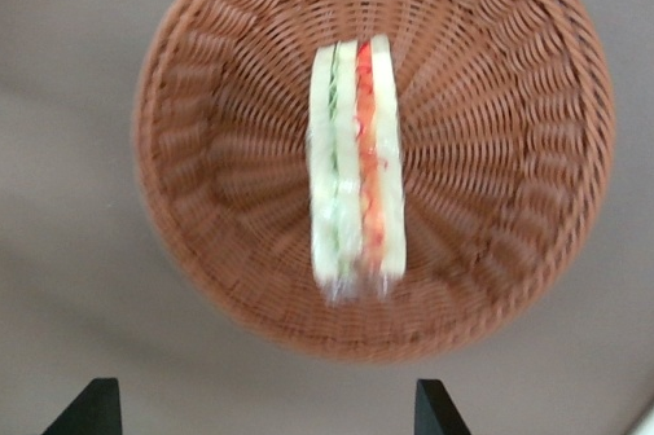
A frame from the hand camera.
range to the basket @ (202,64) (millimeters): 330
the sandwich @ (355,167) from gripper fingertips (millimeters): 143
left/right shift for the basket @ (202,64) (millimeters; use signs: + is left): 57
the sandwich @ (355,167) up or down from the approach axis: up
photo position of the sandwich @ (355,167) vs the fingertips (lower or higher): higher
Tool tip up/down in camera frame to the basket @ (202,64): up
